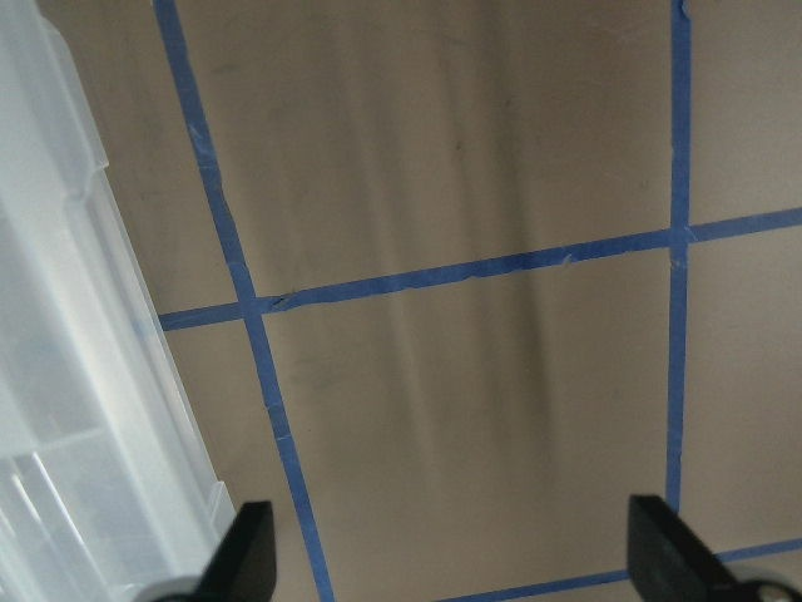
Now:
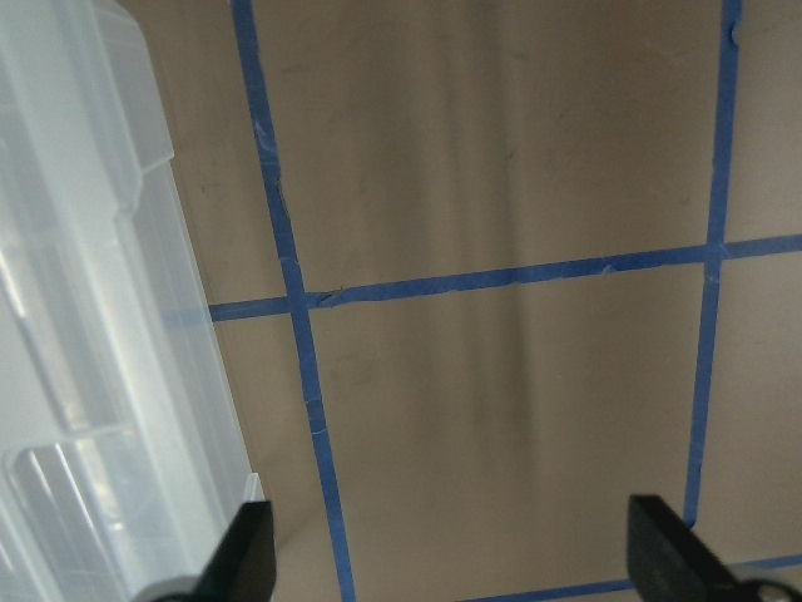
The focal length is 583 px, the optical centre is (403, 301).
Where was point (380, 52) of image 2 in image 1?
[313, 45]
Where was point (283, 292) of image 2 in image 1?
[234, 298]
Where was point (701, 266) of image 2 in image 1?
[666, 251]
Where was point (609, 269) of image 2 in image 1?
[570, 258]
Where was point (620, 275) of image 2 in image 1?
[582, 264]
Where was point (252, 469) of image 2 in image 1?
[217, 478]
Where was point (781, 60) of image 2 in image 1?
[737, 31]
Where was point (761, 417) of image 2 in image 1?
[739, 402]
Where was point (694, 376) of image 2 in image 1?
[667, 365]
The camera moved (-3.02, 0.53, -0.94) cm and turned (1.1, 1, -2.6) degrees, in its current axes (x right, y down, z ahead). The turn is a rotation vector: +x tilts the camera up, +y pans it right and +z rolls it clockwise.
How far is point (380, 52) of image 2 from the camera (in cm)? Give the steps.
Match in image 1: (313, 45)
Lens distortion: small
With the camera's turn undone = (313, 45) rotated by (-1.1, -1, 2.6) degrees = (315, 54)
Parallax in x = 315 − 380 = -65 px
Pixels from centre = 315 − 403 = -88 px
Depth = (focal length × move right − pixels from centre × move ahead) ÷ parallax = (583 × (-3.02) − (-88) × (-0.94)) ÷ (-65) = (-1760.66 − 82.72) ÷ (-65) = -1843.38 ÷ (-65) = 28.4 cm
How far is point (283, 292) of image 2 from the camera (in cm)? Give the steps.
Match in image 1: (234, 298)
Lens distortion: small
With the camera's turn undone = (234, 298) rotated by (-1.1, -1, 2.6) degrees = (223, 301)
Parallax in x = 223 − 283 = -60 px
Pixels from centre = 223 − 403 = -180 px
Depth = (focal length × move right − pixels from centre × move ahead) ÷ parallax = (583 × (-3.02) − (-180) × (-0.94)) ÷ (-60) = (-1760.66 − 169.2) ÷ (-60) = -1929.86 ÷ (-60) = 32.2 cm
